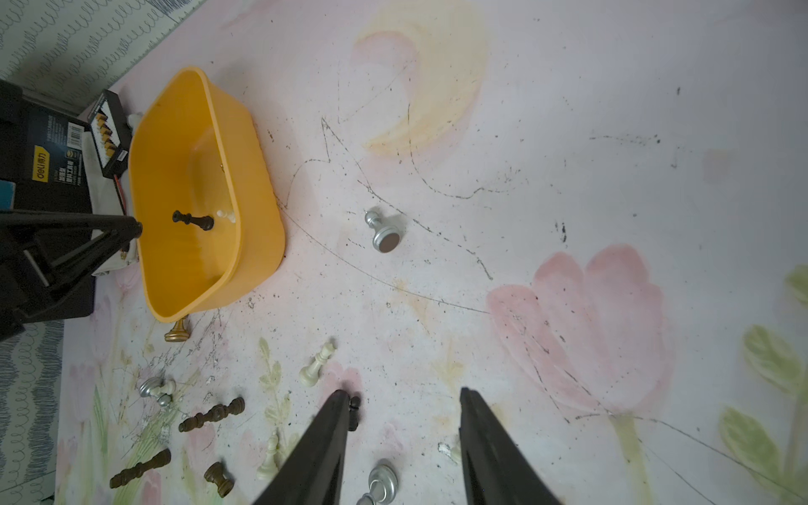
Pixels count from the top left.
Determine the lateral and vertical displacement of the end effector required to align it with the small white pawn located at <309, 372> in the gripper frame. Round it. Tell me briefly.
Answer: Shift 9 cm to the left and 13 cm down.
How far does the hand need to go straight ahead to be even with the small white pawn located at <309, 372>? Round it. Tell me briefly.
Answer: Around 13 cm to go.
